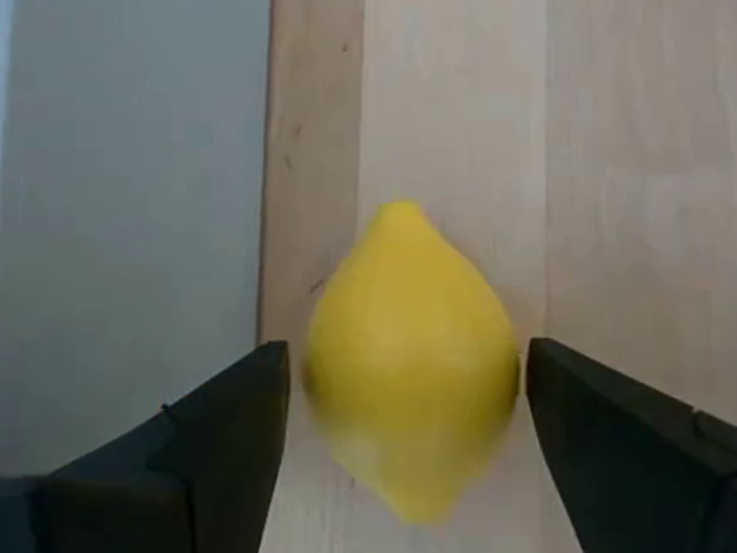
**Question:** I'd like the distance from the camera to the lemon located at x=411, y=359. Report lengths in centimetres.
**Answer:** 9.6 centimetres

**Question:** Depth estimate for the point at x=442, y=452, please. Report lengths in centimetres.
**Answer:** 9.8 centimetres

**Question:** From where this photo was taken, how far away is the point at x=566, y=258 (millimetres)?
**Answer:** 124 millimetres

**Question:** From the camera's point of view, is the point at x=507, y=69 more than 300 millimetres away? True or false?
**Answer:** false

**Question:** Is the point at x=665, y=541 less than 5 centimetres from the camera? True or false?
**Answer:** false

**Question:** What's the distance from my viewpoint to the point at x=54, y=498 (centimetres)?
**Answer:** 3.5 centimetres

